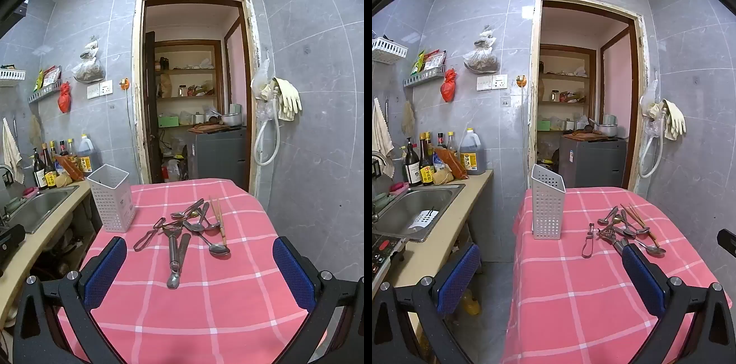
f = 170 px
Find the difference in distance from the camera, the white holder @ 112,196 versus the counter @ 225,308.
=> roughly 7.4 inches
Find the difference in distance from the camera, pixel 187,121 versus the peeler @ 175,252.
=> roughly 71.0 inches
Find the difference in distance from the camera, the open doorway @ 194,92 versus pixel 266,48.
=> roughly 51.9 inches
Find the difference in distance from the camera, pixel 107,121 versus pixel 284,268.
=> roughly 33.2 inches
How far back from the lens is pixel 320,175?
=> roughly 23.1 inches
What distance is pixel 319,296 from the camera at?
=> roughly 1.7 inches
How much distance separates the camera from pixel 261,184?
=> roughly 42.9 inches
